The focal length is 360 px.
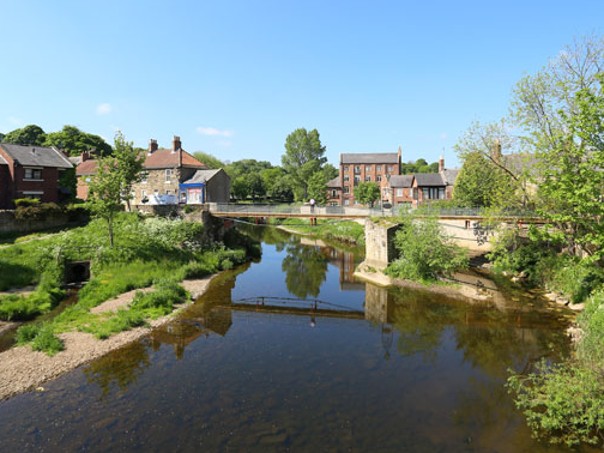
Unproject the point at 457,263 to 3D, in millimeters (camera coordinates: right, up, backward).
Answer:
(12810, -3039, -30213)

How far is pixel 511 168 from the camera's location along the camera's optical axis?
93.5ft

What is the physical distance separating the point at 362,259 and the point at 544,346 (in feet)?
79.4

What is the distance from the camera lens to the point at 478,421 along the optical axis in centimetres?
1338

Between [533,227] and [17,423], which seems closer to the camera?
[17,423]

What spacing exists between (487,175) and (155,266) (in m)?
40.7

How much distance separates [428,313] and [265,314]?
11.1 metres

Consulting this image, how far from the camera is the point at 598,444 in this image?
1206 cm

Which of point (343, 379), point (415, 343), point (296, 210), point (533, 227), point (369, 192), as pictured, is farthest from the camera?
point (369, 192)

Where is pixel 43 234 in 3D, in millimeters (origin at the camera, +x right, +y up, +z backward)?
(-26179, -800, -35048)

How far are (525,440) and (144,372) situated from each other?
598 inches

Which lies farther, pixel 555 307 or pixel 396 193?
pixel 396 193

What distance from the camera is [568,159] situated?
21.9 metres

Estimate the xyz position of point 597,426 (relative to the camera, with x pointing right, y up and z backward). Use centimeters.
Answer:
(968, -656, -1219)

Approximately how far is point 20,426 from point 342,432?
11.2 meters

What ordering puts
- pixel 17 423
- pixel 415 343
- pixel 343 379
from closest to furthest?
1. pixel 17 423
2. pixel 343 379
3. pixel 415 343

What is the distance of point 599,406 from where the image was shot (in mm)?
12483

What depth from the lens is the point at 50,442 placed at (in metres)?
11.4

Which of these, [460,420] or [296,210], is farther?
[296,210]

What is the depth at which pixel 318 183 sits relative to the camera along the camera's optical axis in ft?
247

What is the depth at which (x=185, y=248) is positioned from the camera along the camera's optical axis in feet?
117

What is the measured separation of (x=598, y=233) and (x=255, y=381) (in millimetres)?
20994

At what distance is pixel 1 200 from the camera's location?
39.8 m
